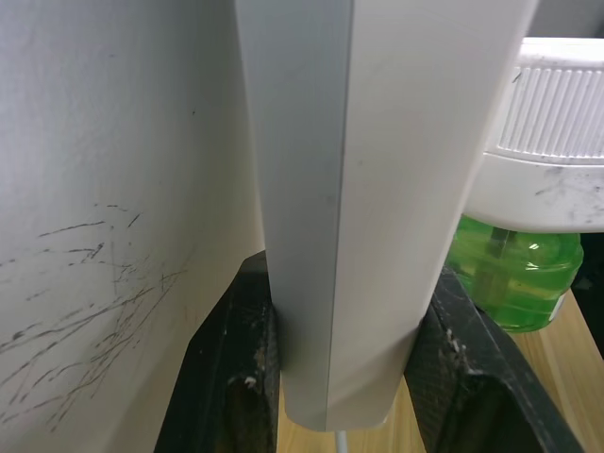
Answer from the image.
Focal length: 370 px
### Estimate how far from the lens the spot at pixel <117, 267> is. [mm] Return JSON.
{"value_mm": 77}

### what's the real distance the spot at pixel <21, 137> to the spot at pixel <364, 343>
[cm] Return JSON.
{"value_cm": 6.5}

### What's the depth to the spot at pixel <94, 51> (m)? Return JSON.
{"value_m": 0.062}

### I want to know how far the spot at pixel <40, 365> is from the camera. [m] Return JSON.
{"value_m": 0.065}

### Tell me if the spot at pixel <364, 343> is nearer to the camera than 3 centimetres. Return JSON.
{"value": false}

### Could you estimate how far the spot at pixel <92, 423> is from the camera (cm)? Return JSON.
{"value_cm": 7.9}

